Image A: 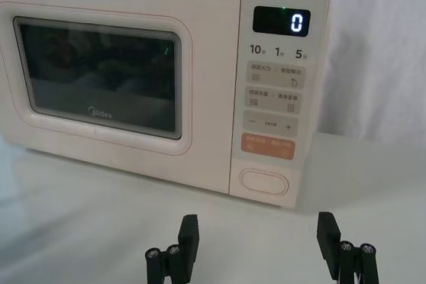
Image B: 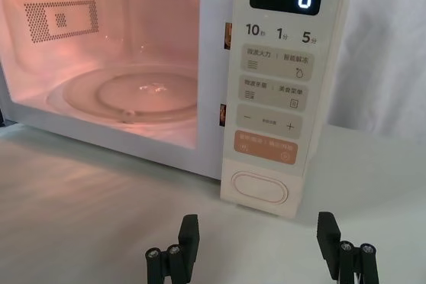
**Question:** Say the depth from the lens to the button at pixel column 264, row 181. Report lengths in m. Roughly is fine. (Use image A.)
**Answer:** 0.34m

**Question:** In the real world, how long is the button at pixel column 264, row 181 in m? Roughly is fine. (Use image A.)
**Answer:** 0.06m

